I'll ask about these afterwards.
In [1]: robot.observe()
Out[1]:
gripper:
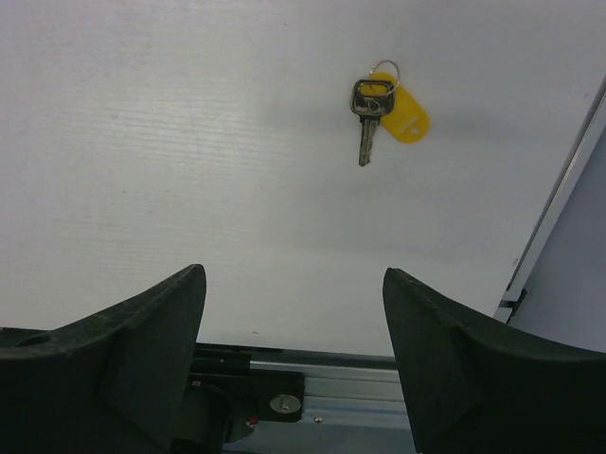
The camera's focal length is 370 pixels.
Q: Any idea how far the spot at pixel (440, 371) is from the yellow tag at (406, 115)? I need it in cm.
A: 16.8cm
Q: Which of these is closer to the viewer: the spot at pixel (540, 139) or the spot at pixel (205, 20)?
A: The spot at pixel (205, 20)
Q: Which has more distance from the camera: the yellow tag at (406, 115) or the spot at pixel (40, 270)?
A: The spot at pixel (40, 270)
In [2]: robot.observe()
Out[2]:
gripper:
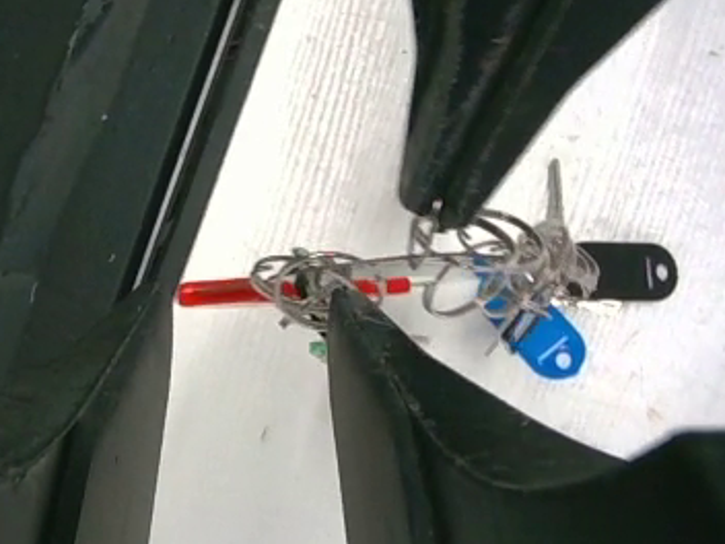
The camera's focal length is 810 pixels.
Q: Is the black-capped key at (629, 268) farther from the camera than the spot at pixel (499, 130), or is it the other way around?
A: The black-capped key at (629, 268)
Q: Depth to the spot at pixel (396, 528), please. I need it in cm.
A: 8.1cm
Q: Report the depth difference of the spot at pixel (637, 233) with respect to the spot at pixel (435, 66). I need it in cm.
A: 19.3cm
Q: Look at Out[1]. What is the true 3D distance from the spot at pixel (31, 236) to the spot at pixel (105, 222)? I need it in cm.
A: 6.1cm
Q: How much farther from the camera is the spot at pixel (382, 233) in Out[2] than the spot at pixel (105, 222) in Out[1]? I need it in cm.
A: 7.0cm
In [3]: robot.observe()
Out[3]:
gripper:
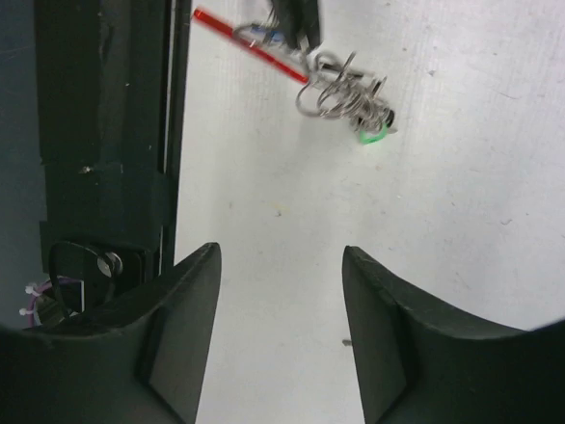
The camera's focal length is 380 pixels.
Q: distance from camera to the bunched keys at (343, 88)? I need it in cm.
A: 34.1cm
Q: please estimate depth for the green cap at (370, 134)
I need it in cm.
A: 34.8cm
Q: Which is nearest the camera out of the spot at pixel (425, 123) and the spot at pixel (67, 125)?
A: The spot at pixel (425, 123)
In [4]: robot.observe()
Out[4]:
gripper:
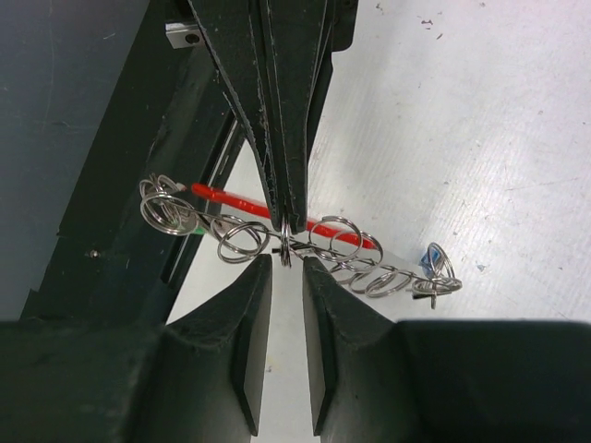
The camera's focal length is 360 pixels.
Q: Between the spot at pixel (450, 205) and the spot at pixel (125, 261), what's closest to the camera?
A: The spot at pixel (450, 205)
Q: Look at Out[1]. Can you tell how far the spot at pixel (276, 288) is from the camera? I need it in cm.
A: 29.4cm
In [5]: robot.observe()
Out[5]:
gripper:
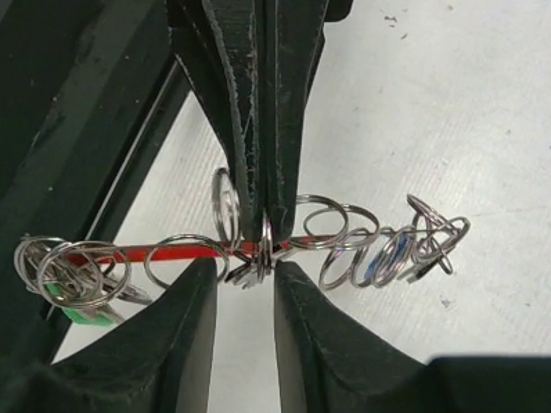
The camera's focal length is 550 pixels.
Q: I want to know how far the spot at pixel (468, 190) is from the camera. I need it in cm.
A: 37.2cm
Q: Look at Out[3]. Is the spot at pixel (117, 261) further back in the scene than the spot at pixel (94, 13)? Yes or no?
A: Yes
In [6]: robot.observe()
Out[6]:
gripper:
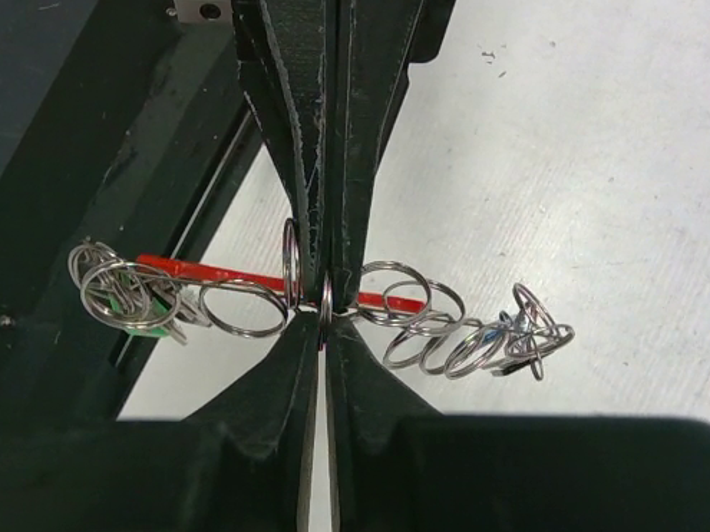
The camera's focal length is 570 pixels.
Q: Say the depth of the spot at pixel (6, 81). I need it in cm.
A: 39.4cm
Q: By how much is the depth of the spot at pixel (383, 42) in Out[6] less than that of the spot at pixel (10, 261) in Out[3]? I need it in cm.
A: 34.0cm
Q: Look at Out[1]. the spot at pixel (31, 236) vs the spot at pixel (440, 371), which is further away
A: The spot at pixel (31, 236)
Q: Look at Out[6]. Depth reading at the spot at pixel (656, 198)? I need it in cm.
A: 36.1cm
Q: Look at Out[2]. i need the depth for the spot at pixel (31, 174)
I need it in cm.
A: 35.2cm
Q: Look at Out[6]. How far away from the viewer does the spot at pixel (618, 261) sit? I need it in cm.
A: 35.8cm
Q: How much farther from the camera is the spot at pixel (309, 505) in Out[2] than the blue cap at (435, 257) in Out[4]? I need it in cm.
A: 5.5cm
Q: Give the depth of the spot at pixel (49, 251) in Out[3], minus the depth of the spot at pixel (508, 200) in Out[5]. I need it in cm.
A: 5.8cm
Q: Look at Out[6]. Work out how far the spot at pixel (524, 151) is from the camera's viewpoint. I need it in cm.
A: 36.9cm
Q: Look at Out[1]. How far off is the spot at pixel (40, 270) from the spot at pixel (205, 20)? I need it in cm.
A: 23.2cm
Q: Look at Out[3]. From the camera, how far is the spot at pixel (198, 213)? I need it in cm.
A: 39.8cm
